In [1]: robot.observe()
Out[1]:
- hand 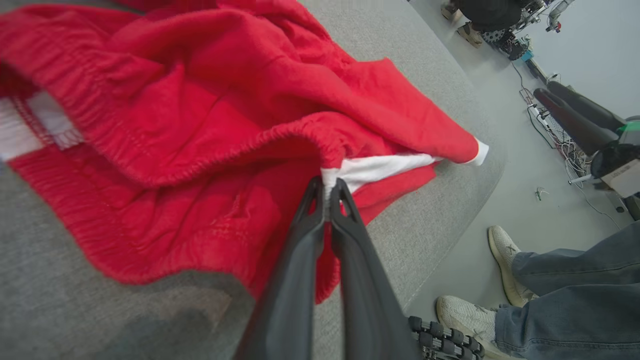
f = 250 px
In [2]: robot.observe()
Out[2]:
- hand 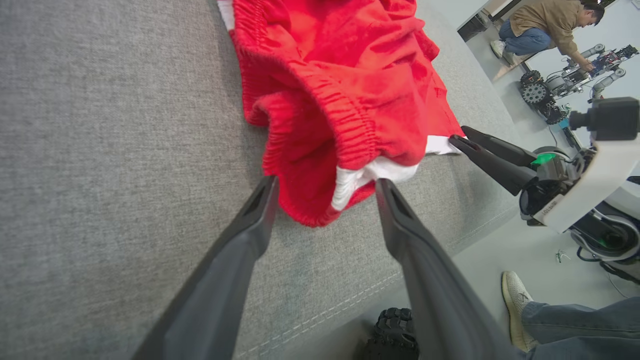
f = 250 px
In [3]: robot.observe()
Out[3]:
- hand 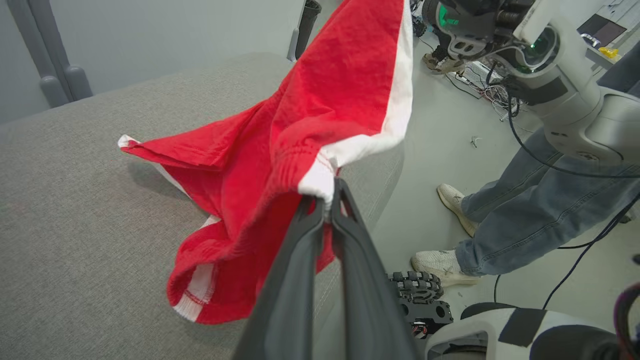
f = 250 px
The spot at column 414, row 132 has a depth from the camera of 132 centimeters.
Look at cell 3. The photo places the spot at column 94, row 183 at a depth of 28 centimeters.
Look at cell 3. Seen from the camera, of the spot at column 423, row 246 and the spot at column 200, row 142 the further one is the spot at column 423, row 246.
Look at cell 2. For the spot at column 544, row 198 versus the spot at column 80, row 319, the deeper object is the spot at column 544, row 198.
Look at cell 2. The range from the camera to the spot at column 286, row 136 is 11 centimeters.
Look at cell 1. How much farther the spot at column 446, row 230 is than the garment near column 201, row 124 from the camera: 10 centimeters.
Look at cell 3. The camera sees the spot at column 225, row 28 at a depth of 84 centimeters.
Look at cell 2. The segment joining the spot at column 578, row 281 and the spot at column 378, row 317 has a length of 146 centimeters.
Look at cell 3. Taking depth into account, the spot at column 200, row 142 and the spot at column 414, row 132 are 124 centimeters apart.
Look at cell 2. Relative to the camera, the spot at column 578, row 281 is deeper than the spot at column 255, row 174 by 105 centimeters.
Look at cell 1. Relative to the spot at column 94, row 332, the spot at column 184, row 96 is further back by 4 centimeters.
